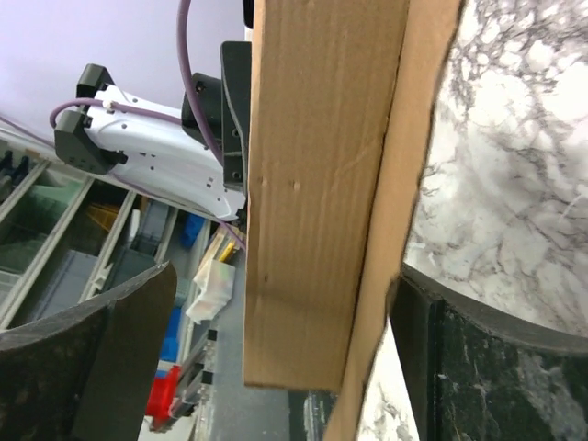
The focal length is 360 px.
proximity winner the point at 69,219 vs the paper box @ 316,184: the paper box @ 316,184
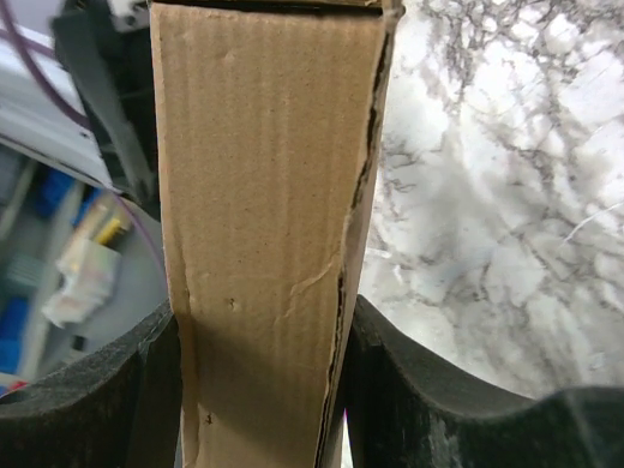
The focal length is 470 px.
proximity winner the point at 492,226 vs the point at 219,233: the point at 219,233
